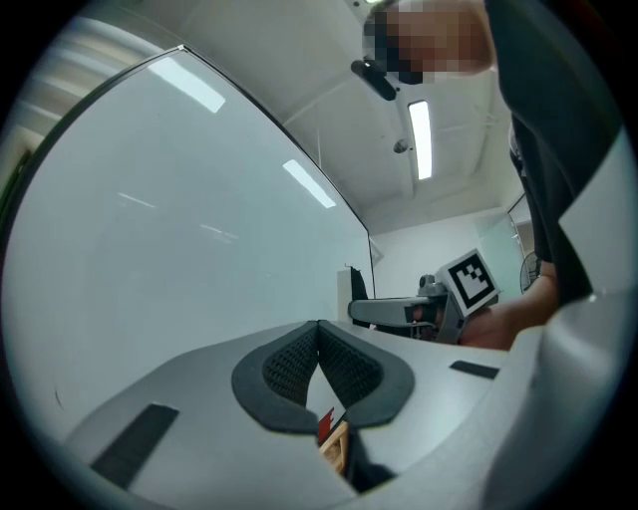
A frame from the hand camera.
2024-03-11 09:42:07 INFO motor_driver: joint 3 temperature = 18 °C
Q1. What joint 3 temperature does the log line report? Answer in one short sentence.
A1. The log line reports a joint 3 temperature of 18 °C.

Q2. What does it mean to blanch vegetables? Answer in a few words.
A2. Boil briefly, then cool in ice water

Q3. Between the spot at pixel (355,177) and the board @ (180,220), which is at greater depth?
A3. The spot at pixel (355,177)

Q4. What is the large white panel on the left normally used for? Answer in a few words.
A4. Writing and drawing with markers

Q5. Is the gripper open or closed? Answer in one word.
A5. Closed

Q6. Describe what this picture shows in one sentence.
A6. A fisheye view past a gripper's dark textured fingers shows a large whiteboard, a person in dark clothing with a blurred face, and a device with a black-and-white square marker.

